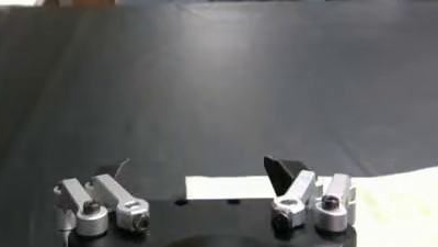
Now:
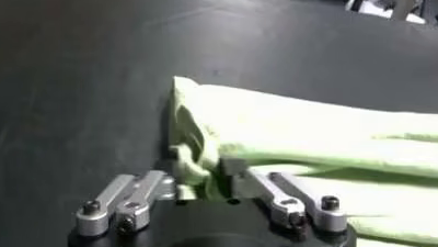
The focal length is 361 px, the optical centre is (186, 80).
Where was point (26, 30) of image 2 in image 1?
[28, 97]
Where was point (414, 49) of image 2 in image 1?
[395, 33]
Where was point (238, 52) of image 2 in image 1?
[229, 75]
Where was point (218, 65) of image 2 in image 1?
[213, 95]
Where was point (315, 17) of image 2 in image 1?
[297, 16]
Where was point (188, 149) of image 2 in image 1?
hidden
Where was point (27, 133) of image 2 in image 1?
[54, 212]
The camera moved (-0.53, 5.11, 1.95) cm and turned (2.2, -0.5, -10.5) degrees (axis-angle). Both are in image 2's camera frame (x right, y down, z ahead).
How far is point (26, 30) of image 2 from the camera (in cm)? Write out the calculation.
Match in image 1: (28, 97)
Lens distortion: small
Corrected for the turn = (28, 97) rotated by (-2.2, 0.5, 10.5) degrees = (30, 82)
Disparity in y = 82 − 30 = 52 px
Pixels from centre = 82 − 80 = 2 px
Depth = (focal length × move down − pixels from centre × move ahead) ÷ disparity = (361 × 5.11 − 2 × 1.95) ÷ 52 = (1844.71 − 3.9) ÷ 52 = 1840.81 ÷ 52 = 35.4 cm
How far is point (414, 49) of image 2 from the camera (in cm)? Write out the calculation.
Match in image 1: (395, 33)
Lens distortion: small
Corrected for the turn = (395, 33) rotated by (-2.2, 0.5, 10.5) degrees = (403, 86)
Disparity in y = 86 − 49 = 37 px
Pixels from centre = 86 − 80 = 6 px
Depth = (focal length × move down − pixels from centre × move ahead) ÷ disparity = (361 × 5.11 − 6 × 1.95) ÷ 37 = (1844.71 − 11.7) ÷ 37 = 1833.01 ÷ 37 = 49.5 cm
